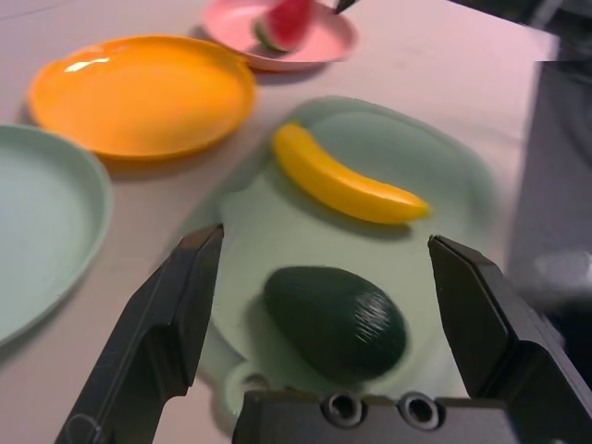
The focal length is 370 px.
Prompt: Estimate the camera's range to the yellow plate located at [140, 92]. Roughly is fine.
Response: 368 mm

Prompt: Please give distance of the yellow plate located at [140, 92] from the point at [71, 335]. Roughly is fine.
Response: 249 mm

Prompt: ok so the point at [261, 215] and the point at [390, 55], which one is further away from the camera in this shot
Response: the point at [390, 55]

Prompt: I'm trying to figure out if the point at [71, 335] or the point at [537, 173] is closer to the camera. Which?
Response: the point at [71, 335]

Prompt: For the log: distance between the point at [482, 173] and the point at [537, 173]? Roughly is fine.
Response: 1435 mm

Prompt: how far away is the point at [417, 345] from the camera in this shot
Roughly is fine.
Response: 242 mm

